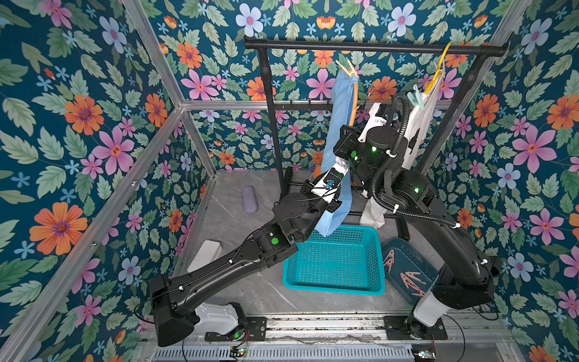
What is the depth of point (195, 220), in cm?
108.2
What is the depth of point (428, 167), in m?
1.21
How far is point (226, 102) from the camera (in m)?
0.95
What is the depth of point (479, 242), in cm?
88.9
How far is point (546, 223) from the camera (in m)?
0.64
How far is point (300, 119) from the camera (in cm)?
102.2
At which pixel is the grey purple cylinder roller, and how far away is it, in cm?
(248, 192), 110.6 cm
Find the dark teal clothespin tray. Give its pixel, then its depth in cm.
(405, 265), 89.0 cm
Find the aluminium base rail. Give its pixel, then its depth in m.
(289, 338), 0.732 m
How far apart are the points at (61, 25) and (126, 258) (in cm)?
62.2
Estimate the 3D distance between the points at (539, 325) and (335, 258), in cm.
63.8
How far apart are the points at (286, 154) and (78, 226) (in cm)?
82.8
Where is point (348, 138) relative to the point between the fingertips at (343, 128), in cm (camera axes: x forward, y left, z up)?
-9.4, 0.5, -5.1
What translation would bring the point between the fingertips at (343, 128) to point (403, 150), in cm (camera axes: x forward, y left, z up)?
-20.5, -6.5, -9.6
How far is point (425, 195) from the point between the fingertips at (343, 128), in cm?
26.9
